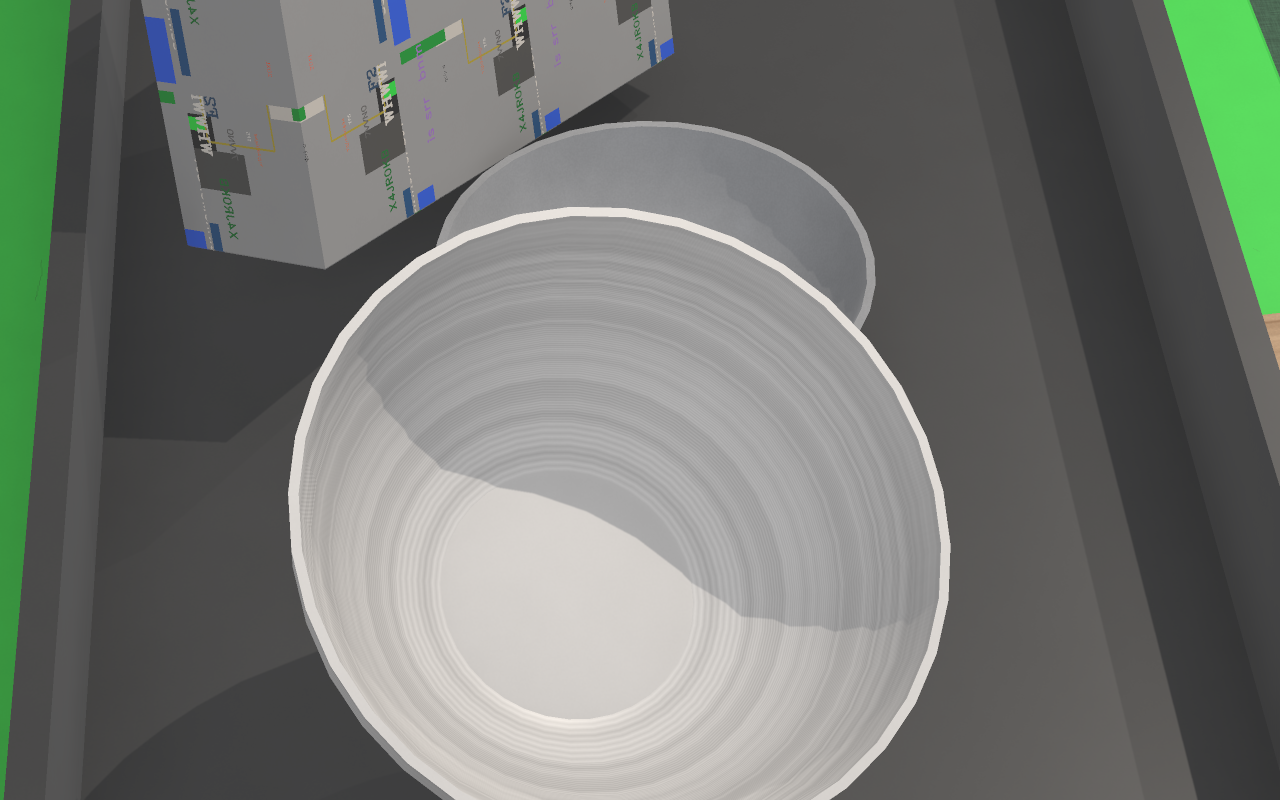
> Relative to the camera, is the spot at (421,242) farther off than the spot at (611,555)?
yes
> Relative to the camera, is the spot at (8,268) farther off than the spot at (394,318)?
yes
> Relative to the camera, is the bowl seen at (616,519) farther off than the spot at (555,9)?
no
> How far from the camera would you say the spot at (1010,587) is (centimeters)?
103.5 cm
> Any idea how far the spot at (611,555) is from the bowl seen at (616,519) (centimeters)?
1.2 cm
> I'd like the distance from the camera to the spot at (1122,436). Give it in centimeters.
108.6 cm
